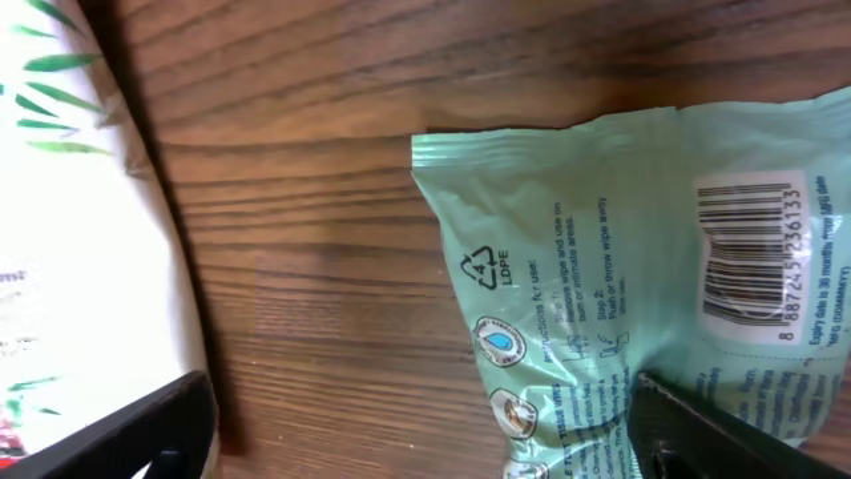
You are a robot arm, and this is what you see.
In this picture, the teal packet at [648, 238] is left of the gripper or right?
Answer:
right
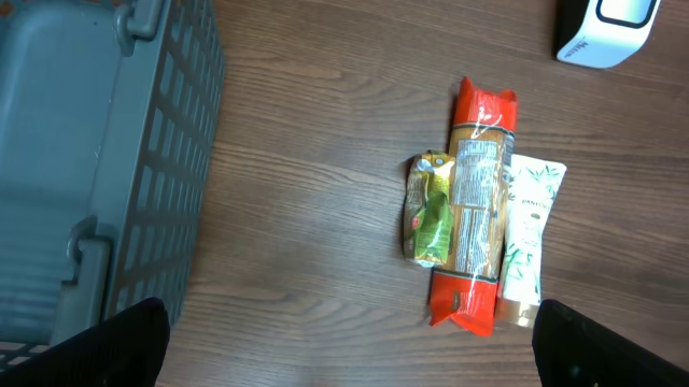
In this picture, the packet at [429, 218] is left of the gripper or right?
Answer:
right
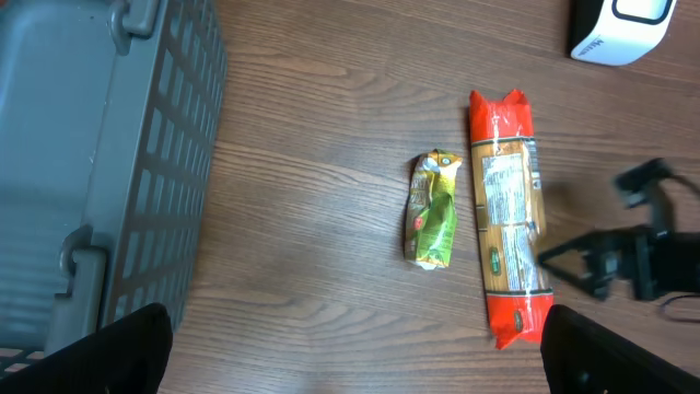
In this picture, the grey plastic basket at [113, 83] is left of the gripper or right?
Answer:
left
